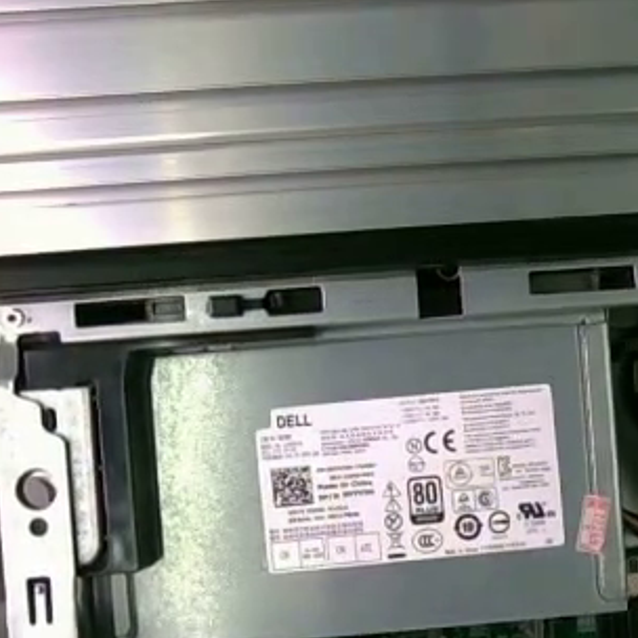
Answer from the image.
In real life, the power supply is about 11.8 cm long.
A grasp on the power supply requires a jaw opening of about 7.7 cm.
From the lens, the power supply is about 21.6 cm away.
